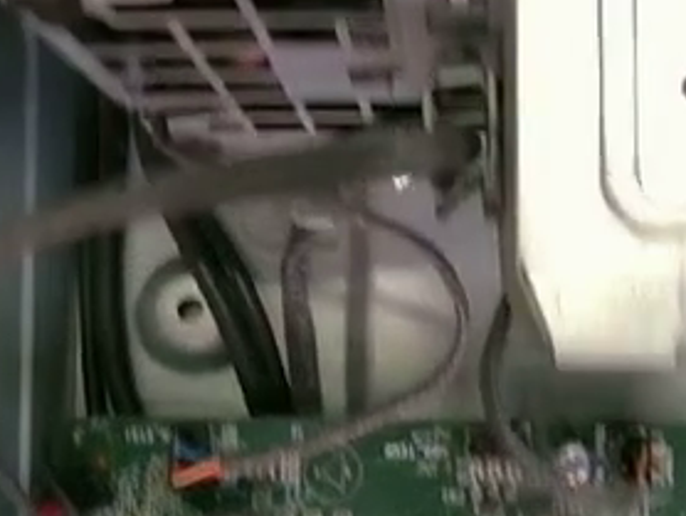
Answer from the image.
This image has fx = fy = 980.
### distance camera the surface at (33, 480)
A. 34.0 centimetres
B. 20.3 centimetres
B. 20.3 centimetres

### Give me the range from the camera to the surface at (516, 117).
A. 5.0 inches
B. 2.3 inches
A. 5.0 inches

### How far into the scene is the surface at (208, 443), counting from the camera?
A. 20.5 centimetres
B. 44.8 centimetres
A. 20.5 centimetres

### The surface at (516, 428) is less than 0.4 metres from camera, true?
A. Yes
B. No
A. Yes

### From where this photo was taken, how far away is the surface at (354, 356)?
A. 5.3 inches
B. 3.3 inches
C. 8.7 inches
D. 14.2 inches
C. 8.7 inches

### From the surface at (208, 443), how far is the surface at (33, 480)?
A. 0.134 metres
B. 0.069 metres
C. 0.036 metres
C. 0.036 metres

